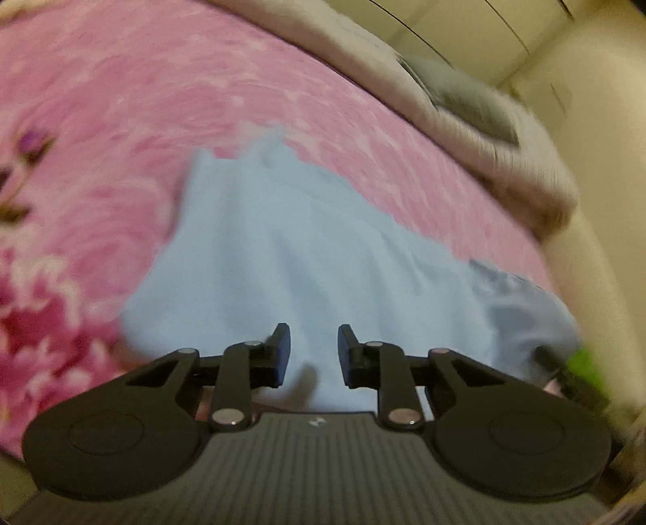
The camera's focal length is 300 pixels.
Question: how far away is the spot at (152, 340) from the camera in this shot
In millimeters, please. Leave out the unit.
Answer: 134

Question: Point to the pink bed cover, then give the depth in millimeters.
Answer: (121, 101), 236mm

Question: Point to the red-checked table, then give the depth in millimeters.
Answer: Not found.

